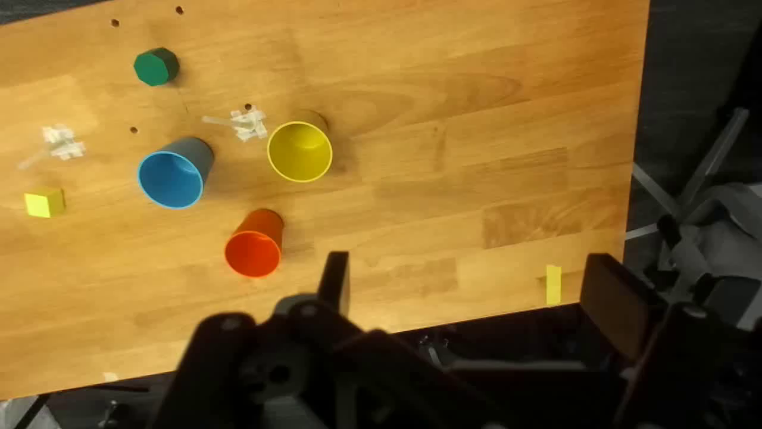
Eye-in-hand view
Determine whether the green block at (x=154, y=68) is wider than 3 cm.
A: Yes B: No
A: Yes
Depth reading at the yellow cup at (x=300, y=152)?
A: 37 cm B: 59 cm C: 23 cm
B: 59 cm
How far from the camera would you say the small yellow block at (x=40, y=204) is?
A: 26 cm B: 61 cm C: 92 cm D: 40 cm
B: 61 cm
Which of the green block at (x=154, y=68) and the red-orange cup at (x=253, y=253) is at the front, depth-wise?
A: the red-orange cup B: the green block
B: the green block
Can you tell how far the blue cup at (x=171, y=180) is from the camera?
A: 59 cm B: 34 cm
A: 59 cm
